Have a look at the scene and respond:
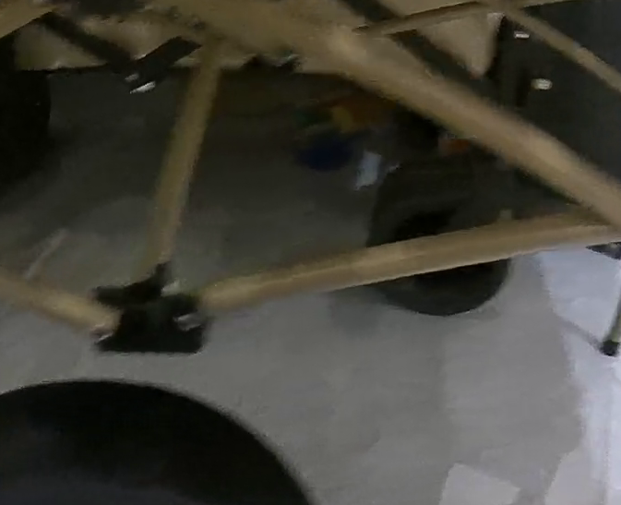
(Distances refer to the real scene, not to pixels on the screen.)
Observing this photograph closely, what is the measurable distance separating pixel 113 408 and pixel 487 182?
51.7cm

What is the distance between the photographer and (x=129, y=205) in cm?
101.9

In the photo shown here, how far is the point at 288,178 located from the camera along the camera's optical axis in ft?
3.612

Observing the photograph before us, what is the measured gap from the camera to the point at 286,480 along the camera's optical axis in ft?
0.877

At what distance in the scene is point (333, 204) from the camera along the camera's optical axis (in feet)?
3.396

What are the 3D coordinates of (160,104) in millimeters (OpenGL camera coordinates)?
(-298, 315, -1378)

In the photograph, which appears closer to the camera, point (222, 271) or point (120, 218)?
point (222, 271)

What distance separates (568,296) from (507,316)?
0.116 meters

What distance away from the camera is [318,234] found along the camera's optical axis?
958 millimetres

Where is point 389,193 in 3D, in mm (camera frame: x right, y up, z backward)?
(89, 69, -782)

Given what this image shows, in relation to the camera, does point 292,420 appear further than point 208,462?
Yes

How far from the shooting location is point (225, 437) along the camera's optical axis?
0.960 feet

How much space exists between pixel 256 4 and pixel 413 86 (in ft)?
0.179

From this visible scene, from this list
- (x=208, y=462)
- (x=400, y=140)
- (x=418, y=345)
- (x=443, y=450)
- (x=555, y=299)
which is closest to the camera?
(x=208, y=462)

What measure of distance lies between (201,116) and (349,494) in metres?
0.374

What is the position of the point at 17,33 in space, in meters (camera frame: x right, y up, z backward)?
(-0.335, 0.282, -0.747)

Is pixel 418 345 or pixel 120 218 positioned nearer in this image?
pixel 418 345

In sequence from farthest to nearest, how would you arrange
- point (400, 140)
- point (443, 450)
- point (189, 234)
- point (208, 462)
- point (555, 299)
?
1. point (400, 140)
2. point (189, 234)
3. point (555, 299)
4. point (443, 450)
5. point (208, 462)

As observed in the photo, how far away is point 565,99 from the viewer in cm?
82.5

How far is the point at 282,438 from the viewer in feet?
2.100

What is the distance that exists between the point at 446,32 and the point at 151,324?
54.3 centimetres

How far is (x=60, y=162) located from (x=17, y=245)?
0.873ft

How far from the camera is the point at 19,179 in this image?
1.100 metres
